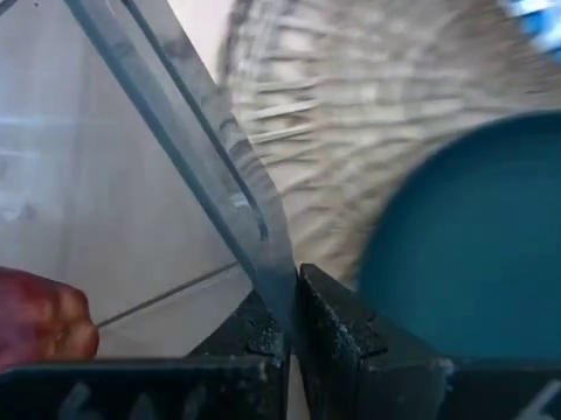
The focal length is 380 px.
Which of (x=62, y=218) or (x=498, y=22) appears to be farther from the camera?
(x=62, y=218)

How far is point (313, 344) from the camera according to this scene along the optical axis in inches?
3.34

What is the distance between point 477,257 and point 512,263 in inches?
0.77

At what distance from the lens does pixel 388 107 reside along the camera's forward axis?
8.93 inches

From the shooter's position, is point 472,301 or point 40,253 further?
point 40,253

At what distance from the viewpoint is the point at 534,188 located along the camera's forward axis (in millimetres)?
210

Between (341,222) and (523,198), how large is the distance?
9.8cm

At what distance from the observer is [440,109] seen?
0.737 ft

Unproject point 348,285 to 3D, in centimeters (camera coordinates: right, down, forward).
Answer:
(4.1, 4.6, 23.4)

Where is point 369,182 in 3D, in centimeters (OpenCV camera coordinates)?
(5.3, -1.6, 22.9)

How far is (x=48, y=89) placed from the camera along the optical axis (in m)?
0.25

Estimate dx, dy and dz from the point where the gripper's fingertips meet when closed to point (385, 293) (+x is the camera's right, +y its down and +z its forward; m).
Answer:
(0.054, 0.027, 0.105)

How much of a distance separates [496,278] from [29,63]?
12.71 inches

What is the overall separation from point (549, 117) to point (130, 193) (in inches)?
9.45

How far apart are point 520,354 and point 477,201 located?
3.58 inches

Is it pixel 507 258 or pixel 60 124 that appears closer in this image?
pixel 507 258

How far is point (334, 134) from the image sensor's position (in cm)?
23.0

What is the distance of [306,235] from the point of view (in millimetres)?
234

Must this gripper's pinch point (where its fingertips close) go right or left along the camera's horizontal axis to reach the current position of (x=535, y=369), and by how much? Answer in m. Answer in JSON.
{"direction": "right", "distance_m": 0.020}

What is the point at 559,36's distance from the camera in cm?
17.8

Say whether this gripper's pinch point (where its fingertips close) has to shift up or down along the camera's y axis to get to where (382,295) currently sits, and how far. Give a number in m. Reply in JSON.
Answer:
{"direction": "down", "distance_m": 0.028}

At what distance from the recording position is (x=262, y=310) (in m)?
0.07

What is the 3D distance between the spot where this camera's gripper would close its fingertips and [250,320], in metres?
0.04

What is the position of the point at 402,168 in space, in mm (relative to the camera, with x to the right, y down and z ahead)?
(72, -24, 227)

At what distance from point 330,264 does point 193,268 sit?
8.8cm
